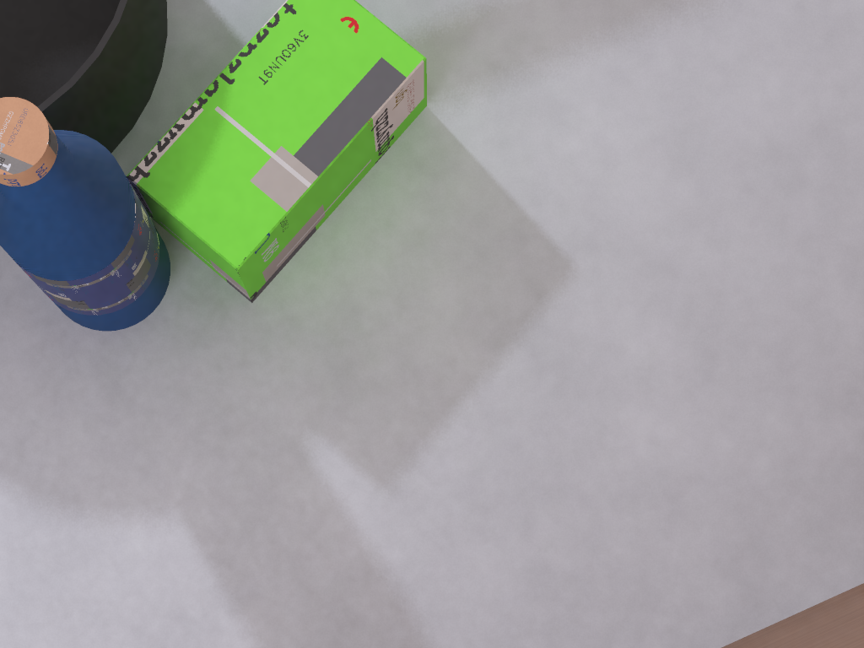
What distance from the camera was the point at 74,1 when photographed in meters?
0.974

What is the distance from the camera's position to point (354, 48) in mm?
897

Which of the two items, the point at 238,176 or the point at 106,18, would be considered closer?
the point at 238,176

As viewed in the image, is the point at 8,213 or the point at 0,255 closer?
the point at 8,213

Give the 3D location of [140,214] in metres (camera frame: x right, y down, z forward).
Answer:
(-0.127, -0.048, 0.854)

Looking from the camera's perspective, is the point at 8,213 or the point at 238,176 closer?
the point at 8,213

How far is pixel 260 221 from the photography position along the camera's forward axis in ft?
2.892

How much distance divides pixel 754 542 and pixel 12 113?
41.1 centimetres

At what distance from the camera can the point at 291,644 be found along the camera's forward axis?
0.919 m

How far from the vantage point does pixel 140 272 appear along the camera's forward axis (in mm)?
884

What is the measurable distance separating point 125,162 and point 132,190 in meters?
0.129

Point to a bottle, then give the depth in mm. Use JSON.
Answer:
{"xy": [77, 223], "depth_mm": 791}

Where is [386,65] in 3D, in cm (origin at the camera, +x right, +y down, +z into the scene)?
(-2.1, -11.8, 89.5)

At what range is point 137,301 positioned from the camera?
91.4cm

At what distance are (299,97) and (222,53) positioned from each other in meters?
0.098

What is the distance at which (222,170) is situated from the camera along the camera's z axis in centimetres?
88.6

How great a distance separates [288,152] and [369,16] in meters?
0.074

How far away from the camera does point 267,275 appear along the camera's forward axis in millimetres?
934
